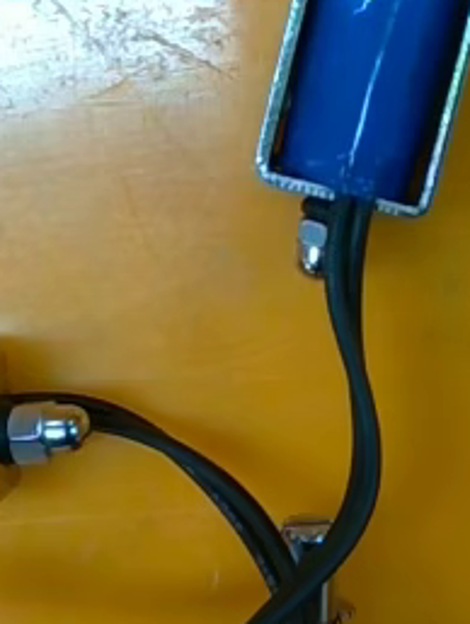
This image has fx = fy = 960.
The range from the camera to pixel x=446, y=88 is 7.8 centimeters.
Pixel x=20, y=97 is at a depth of 9.4 centimeters.
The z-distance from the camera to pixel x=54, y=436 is 9.0 centimeters.
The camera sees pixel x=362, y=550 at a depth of 9.8 centimeters.
